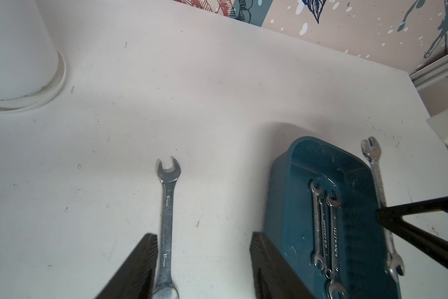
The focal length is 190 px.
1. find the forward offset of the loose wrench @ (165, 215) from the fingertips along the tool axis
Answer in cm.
11.1
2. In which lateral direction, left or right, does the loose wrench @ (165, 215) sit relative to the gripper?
left
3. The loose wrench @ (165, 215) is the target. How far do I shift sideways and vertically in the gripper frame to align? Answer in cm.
left by 5.3; down by 11.2
